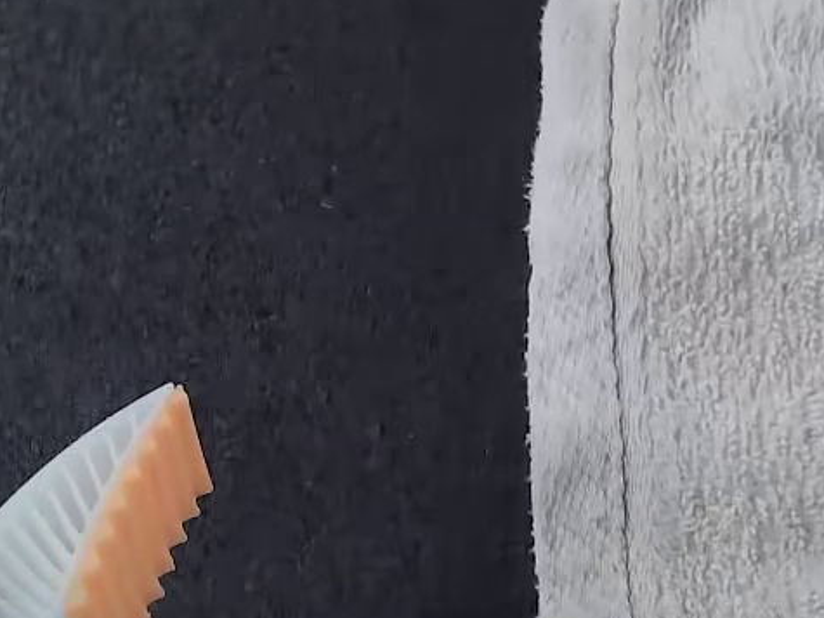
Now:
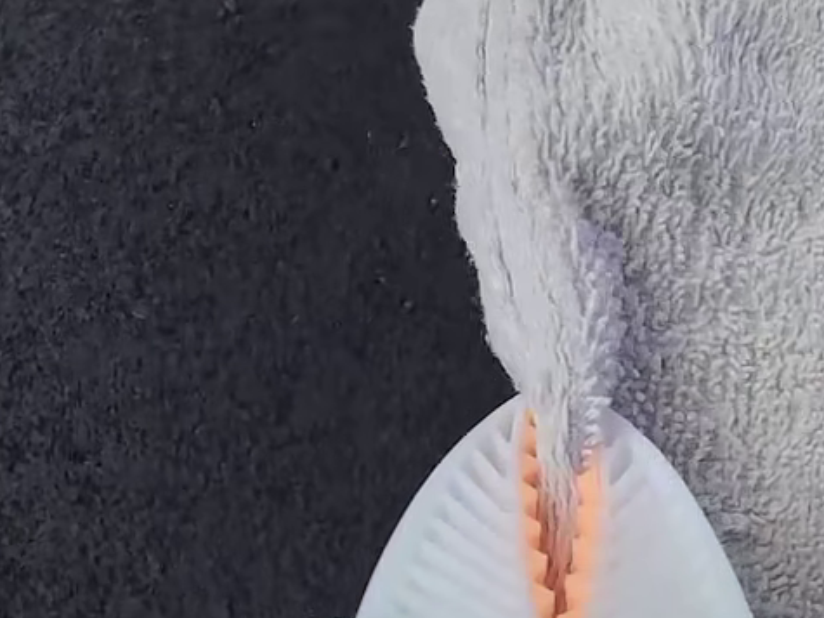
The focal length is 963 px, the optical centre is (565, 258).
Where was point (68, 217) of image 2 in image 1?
[267, 134]
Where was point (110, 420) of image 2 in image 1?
[294, 284]
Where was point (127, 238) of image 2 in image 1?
[318, 150]
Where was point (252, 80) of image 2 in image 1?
[422, 37]
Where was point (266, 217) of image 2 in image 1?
[432, 138]
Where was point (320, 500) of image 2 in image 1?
[463, 346]
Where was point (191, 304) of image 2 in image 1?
[370, 199]
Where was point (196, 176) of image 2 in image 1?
[377, 106]
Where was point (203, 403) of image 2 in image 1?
[375, 272]
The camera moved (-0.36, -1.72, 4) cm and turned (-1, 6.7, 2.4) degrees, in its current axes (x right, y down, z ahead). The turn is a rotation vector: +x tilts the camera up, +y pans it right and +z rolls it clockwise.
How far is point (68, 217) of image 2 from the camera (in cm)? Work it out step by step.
In image 1: (267, 134)
Lens distortion: too large to triangulate
Depth ~ 12.1 cm
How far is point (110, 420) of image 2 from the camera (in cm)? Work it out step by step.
In image 1: (294, 284)
Lens distortion: too large to triangulate
Depth ~ 11.3 cm
